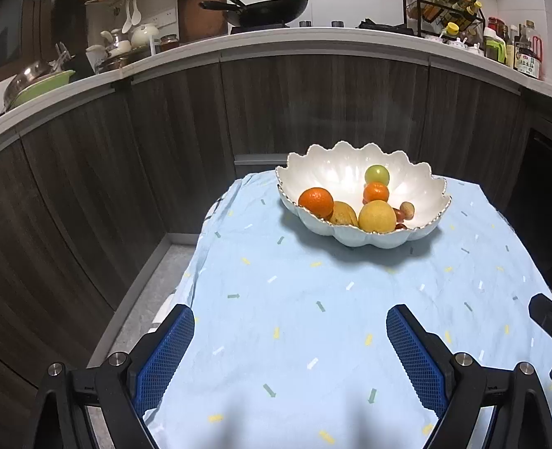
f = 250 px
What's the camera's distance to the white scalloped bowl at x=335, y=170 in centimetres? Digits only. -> 48.4
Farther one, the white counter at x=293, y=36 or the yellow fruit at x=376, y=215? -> white counter
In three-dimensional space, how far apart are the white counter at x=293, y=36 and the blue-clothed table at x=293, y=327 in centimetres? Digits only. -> 65.5
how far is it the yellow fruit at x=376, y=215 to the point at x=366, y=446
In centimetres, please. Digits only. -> 27.0
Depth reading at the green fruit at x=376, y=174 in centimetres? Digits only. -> 42.6
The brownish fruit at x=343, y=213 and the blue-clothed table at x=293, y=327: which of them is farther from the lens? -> brownish fruit
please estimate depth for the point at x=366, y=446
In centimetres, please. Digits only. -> 14.1
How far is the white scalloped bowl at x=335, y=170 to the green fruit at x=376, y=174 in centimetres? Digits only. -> 8.8
